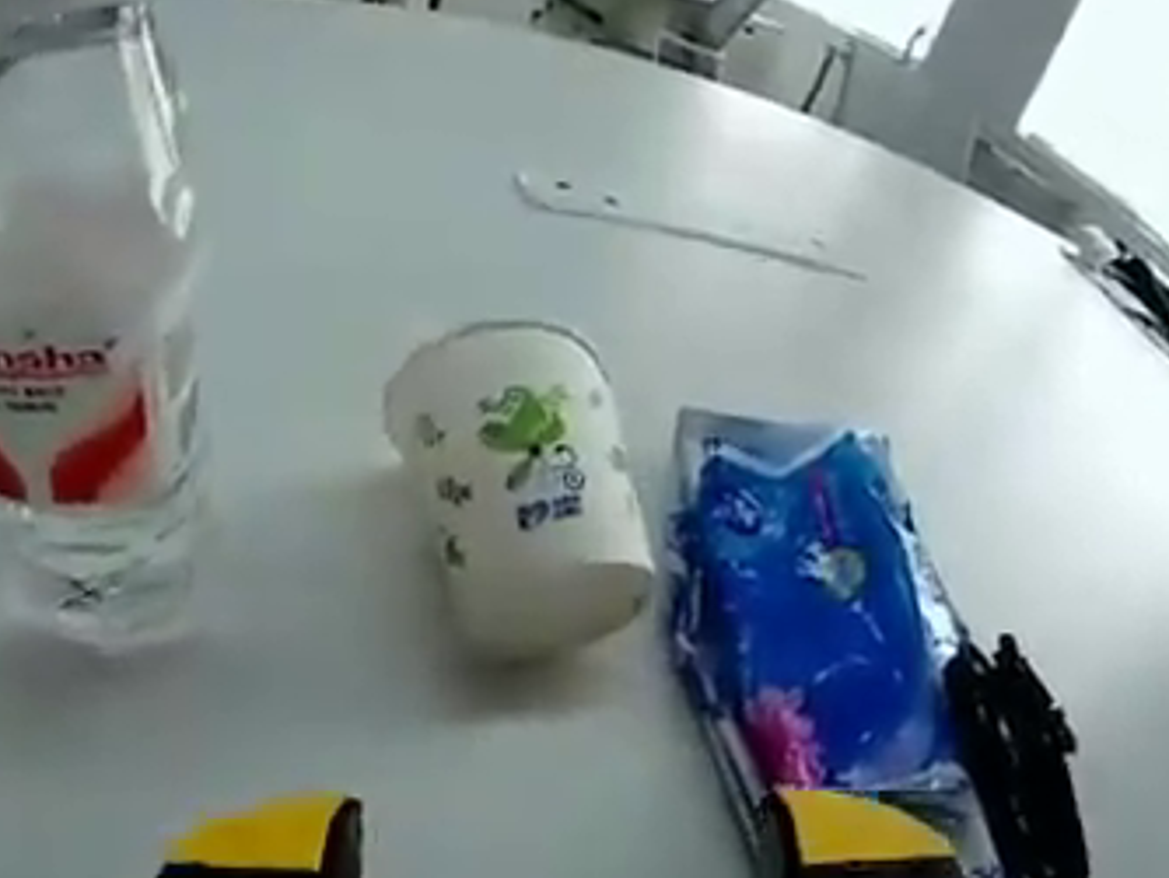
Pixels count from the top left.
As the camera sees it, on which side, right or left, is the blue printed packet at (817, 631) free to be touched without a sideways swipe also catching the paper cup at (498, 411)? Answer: right
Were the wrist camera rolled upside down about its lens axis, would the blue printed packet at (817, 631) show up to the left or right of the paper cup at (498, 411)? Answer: left
